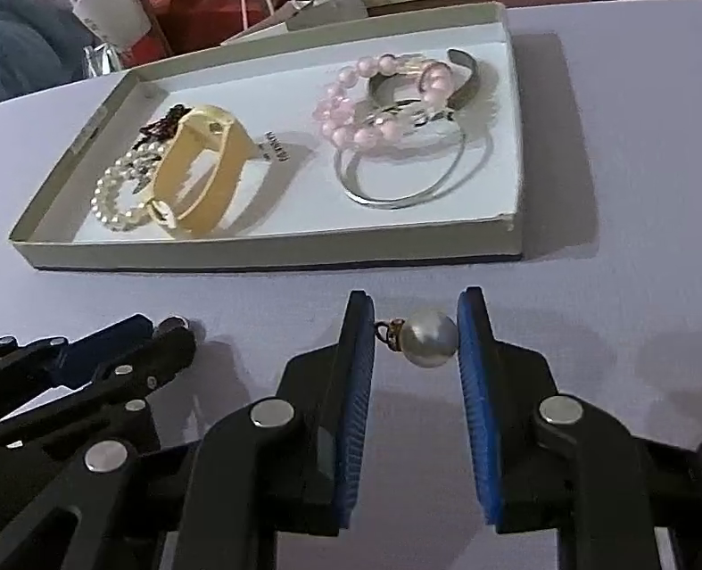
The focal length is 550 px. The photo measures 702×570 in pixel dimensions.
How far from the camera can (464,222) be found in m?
0.20

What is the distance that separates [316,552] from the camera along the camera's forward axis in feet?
0.57

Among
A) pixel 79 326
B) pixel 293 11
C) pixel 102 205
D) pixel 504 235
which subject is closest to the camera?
pixel 504 235

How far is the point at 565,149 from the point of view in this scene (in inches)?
9.75

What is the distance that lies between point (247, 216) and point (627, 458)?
24.2 centimetres

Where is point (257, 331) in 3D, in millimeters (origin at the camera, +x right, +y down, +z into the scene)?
(-41, 21, 237)

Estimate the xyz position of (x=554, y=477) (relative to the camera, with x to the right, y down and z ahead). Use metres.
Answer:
(0.028, 0.029, 0.073)

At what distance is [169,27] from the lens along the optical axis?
719mm

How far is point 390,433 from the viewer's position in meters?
0.19

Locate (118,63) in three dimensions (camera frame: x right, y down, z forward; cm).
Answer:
(-41.8, -36.2, 84.5)

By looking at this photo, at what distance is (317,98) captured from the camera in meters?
0.33

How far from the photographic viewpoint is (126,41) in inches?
26.57

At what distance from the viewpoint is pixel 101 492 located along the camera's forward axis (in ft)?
0.22

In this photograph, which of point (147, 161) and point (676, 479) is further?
point (147, 161)

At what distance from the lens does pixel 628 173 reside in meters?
0.23

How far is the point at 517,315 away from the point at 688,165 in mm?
113

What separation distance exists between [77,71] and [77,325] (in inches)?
43.70

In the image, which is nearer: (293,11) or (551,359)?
(551,359)

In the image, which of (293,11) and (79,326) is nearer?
(79,326)

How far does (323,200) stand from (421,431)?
133mm

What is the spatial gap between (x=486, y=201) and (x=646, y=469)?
18.5cm

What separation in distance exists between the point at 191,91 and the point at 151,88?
42 millimetres

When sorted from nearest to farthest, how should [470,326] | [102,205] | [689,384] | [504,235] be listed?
[470,326] < [689,384] < [504,235] < [102,205]
